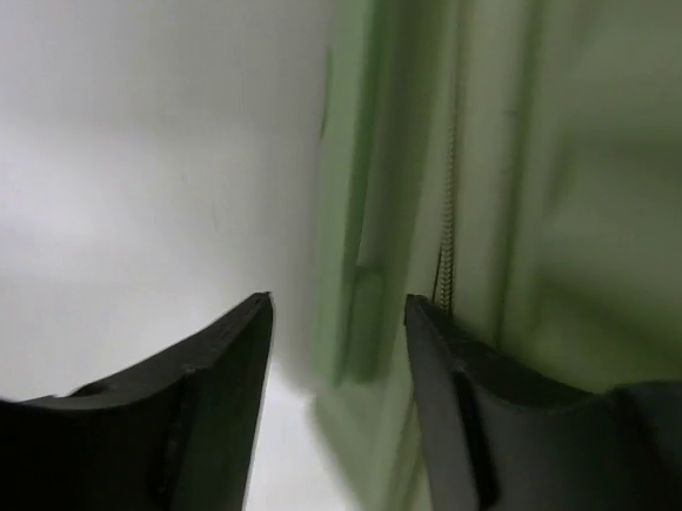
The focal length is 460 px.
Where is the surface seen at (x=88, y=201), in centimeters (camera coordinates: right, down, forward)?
(-11.3, -2.4, 20.8)

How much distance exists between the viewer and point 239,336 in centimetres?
11.2

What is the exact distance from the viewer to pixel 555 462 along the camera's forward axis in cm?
4.8

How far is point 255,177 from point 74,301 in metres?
0.10

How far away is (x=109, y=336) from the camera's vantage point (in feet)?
0.75

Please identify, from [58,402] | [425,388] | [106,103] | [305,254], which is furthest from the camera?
[305,254]

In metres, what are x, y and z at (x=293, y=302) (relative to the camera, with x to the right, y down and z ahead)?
(-0.027, 0.027, 0.262)

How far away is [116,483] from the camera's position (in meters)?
0.06

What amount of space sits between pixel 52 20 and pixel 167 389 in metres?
0.18

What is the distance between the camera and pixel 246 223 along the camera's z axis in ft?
0.78

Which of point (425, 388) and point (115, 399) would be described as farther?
point (425, 388)

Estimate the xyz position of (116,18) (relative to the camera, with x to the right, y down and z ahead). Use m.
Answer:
(-0.093, -0.098, 0.192)

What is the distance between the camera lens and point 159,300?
233mm

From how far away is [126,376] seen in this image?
85mm

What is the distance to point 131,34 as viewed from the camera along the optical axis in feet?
0.64

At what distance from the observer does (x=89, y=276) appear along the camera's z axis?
21.8 centimetres

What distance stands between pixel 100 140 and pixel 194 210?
0.164 feet

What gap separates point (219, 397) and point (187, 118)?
15.5cm

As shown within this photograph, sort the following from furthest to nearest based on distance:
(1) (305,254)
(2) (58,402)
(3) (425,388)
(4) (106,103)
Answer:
1. (1) (305,254)
2. (4) (106,103)
3. (3) (425,388)
4. (2) (58,402)

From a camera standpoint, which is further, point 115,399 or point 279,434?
point 279,434

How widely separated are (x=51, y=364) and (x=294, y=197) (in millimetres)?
142

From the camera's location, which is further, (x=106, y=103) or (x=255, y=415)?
(x=106, y=103)

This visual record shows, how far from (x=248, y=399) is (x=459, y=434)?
0.06 metres
